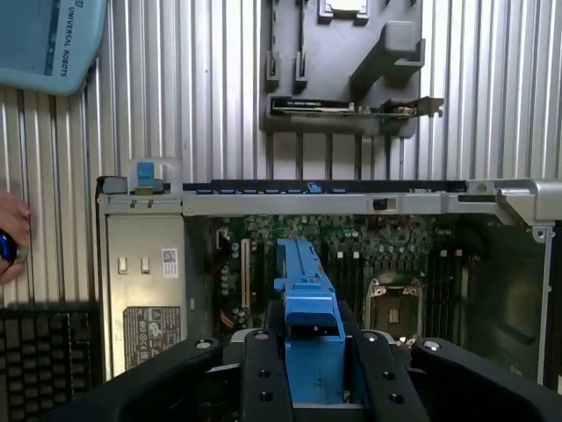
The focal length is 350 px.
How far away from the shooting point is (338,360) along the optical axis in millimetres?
113

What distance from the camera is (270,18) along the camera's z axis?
427 millimetres

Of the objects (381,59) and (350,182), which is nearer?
(381,59)

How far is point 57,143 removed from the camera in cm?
44.8

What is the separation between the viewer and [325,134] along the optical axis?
46.1 cm

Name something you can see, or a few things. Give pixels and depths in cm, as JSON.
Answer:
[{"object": "black grid", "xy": [44, 360], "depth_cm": 43.5}, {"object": "motherboard", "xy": [395, 265], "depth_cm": 45.6}]

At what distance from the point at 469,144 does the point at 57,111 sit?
0.551 metres

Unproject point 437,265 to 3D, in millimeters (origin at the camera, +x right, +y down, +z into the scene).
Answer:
(210, 68, 459)

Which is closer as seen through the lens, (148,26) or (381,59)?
(381,59)

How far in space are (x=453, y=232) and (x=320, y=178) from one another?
19.1cm

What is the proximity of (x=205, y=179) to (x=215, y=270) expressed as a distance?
120mm

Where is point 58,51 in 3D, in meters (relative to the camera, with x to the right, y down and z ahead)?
(-0.265, -0.194, 0.406)

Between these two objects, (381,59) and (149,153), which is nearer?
(381,59)

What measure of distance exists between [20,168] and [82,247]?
0.131 m

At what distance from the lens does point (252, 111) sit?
452 millimetres

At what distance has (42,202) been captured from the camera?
17.94 inches

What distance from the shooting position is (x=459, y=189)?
0.425 m

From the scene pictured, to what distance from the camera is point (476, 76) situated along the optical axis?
0.467 metres
